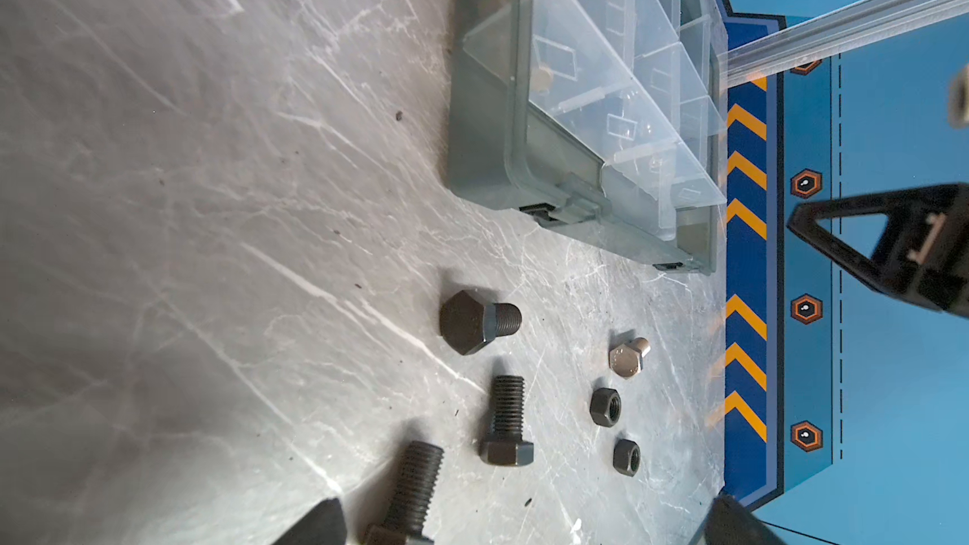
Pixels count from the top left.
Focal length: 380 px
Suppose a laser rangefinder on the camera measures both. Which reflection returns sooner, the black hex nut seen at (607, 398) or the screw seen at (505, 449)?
The screw
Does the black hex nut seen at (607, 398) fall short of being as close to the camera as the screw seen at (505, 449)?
Yes
